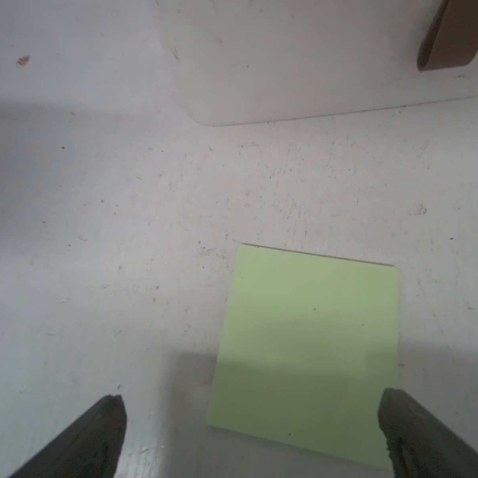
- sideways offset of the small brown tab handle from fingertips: 8.8 centimeters right.
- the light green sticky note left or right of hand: Right.
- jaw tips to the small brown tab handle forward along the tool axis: 7.4 centimeters.
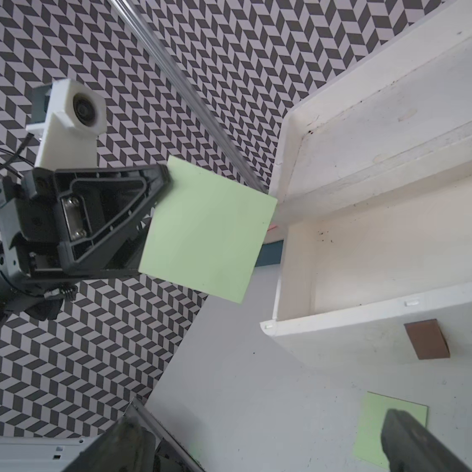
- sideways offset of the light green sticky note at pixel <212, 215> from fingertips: 2.0 centimeters left.
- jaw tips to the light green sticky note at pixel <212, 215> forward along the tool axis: 11.9 centimeters.
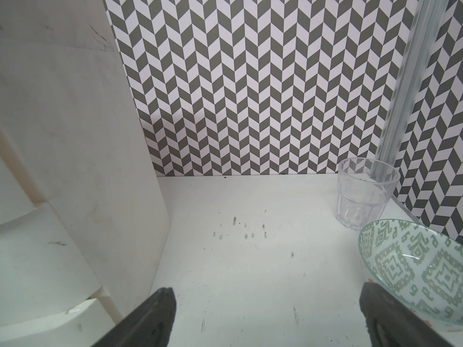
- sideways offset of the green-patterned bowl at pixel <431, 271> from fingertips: 20.2 centimeters right.
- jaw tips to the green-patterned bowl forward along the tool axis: 9.4 centimeters.
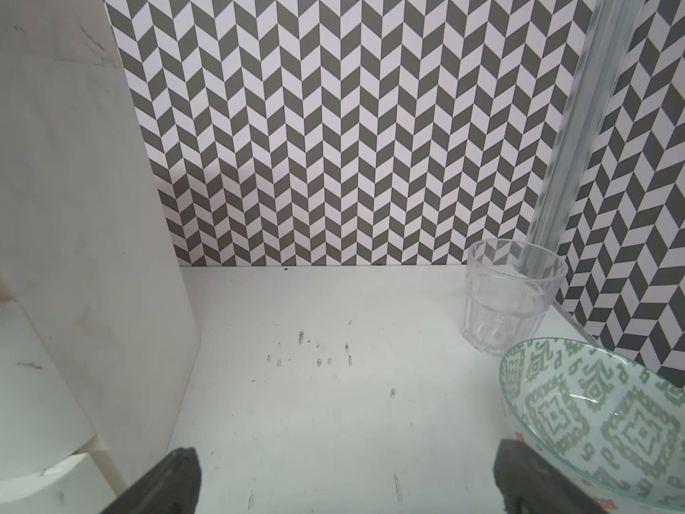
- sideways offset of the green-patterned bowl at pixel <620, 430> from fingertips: 20.6 centimeters right.
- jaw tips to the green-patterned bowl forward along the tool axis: 8.9 centimeters.
